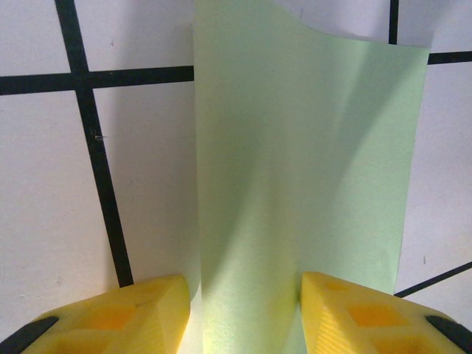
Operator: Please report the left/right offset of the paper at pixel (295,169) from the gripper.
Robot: Right 18 millimetres.
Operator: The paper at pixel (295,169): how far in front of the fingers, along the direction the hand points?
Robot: Roughly 15 millimetres.
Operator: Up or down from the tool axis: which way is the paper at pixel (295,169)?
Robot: Up.
